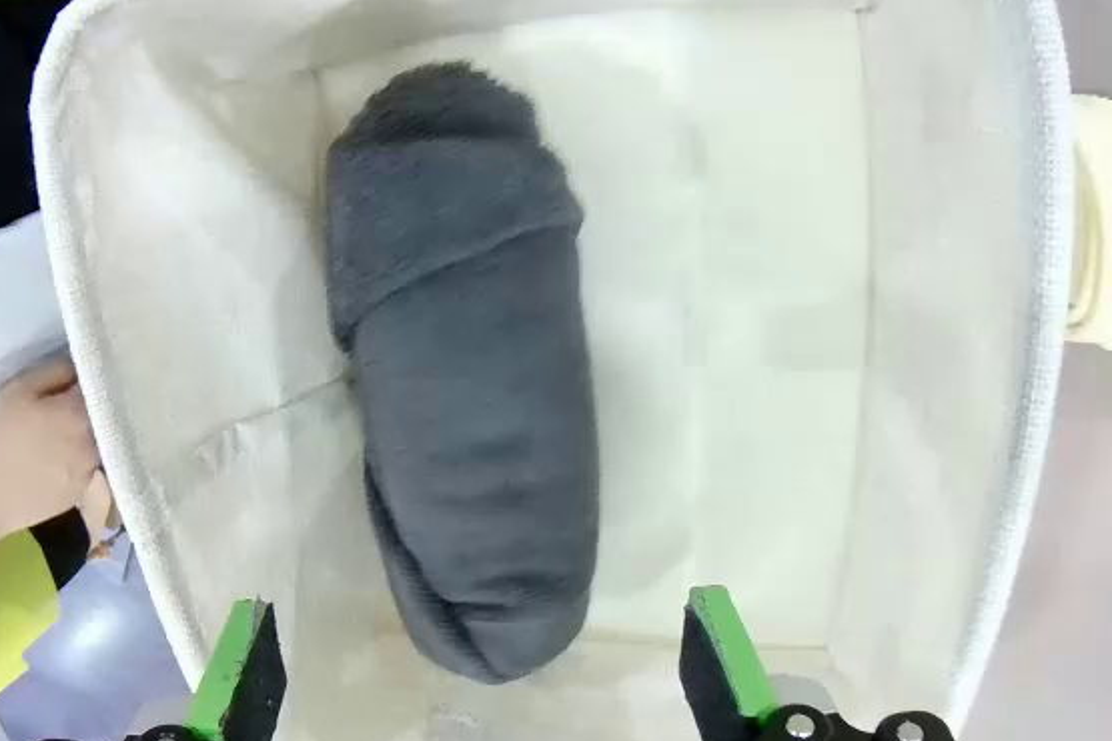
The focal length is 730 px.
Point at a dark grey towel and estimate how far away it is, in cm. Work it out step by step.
Position in the image: (465, 419)
Opposite edges: (353, 381), (589, 365)
Size in pixels = √((589 − 353)² + (381 − 365)²) = 237 px
Actual size ≈ 7.5 cm
Depth = focal length × actual size / size in pixels = 730 × 7.5 / 237 = 23.1 cm
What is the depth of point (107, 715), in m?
2.119
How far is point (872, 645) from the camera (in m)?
0.231
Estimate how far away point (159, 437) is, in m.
0.193
